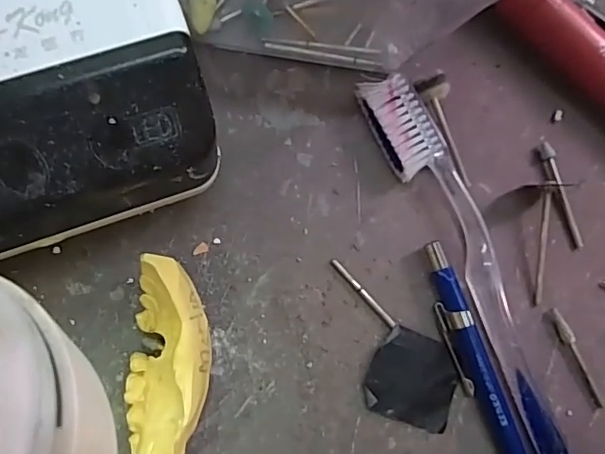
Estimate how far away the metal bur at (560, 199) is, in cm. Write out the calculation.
Edges: (541, 142), (582, 247)
Real size ≈ 4.4 cm
Size in the image = √((582 − 541)² + (247 − 142)²) = 113 px
Focal length ≈ 520 px
Depth = focal length × real size / size in the image = 520 × 4.4 / 113 = 20.2 cm
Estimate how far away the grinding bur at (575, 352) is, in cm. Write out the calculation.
Edges: (552, 308), (602, 408)
Real size ≈ 4.4 cm
Size in the image = √((602 − 552)² + (408 − 308)²) = 112 px
Depth = focal length × real size / size in the image = 520 × 4.4 / 112 = 20.4 cm
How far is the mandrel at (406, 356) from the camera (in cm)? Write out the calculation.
Edges: (333, 259), (443, 431)
Real size ≈ 7.6 cm
Size in the image = √((443 − 333)² + (431 − 259)²) = 204 px
Depth = focal length × real size / size in the image = 520 × 7.6 / 204 = 19.4 cm
